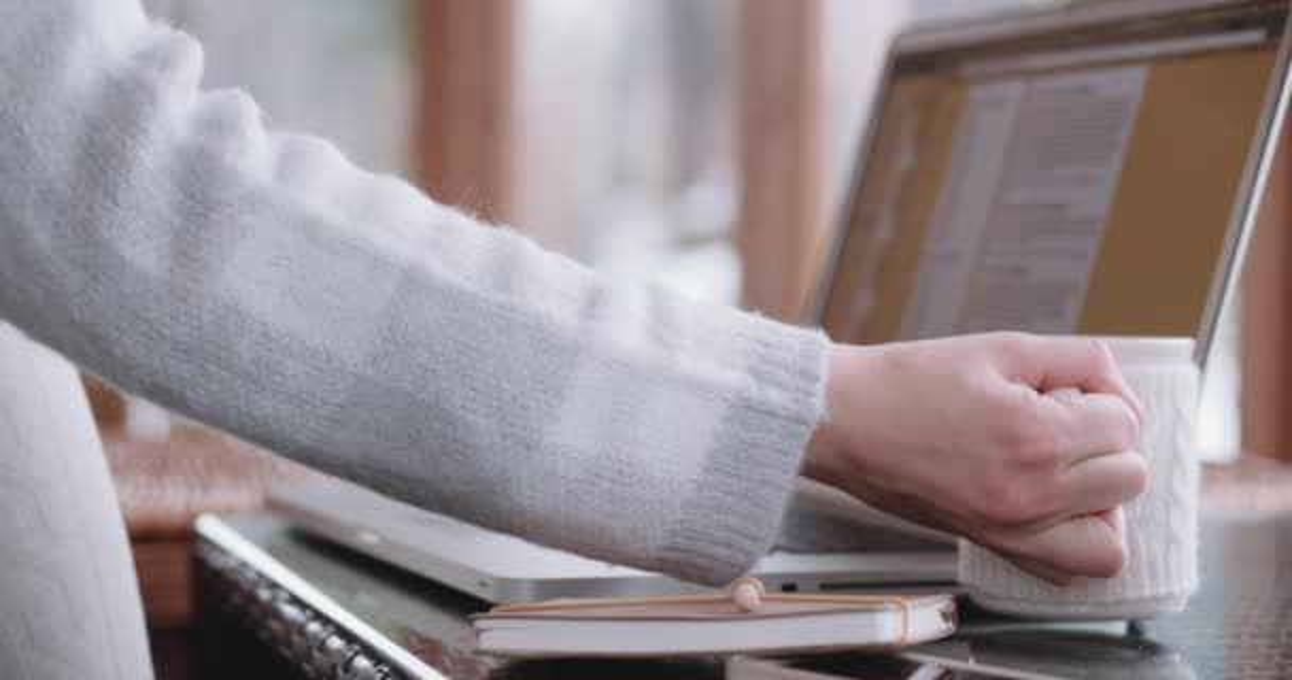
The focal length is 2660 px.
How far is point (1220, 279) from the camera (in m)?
1.09
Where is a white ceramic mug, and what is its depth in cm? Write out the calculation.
Location: (1144, 515)
Edge pixels: (1065, 617), (1193, 343)
Size in pixels = √((1193 - 1065)² + (617 - 343)²) = 302 px
True size ≈ 10.5 cm
Distance = focal length × true size / size in pixels = 2660 × 10.5 / 302 = 92.5 cm
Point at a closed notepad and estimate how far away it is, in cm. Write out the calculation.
Location: (712, 625)
Edge pixels: (479, 634), (955, 621)
Size in pixels = √((955 - 479)² + (634 - 621)²) = 476 px
True size ≈ 14.8 cm
Distance = focal length × true size / size in pixels = 2660 × 14.8 / 476 = 82.7 cm
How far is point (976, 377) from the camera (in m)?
0.88
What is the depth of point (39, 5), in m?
0.83
